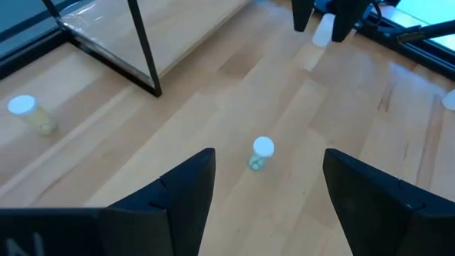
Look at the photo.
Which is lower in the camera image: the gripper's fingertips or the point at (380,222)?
the point at (380,222)
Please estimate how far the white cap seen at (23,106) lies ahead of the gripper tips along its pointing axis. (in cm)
approx. 18.2 cm
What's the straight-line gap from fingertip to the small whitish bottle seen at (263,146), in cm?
approx. 20.5 cm
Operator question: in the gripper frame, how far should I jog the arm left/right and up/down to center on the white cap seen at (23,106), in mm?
left: 276 mm; down: 29 mm
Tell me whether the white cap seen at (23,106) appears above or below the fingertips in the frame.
above
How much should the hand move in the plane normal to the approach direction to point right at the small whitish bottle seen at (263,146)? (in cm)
right: 1.1 cm; down: 8.2 cm
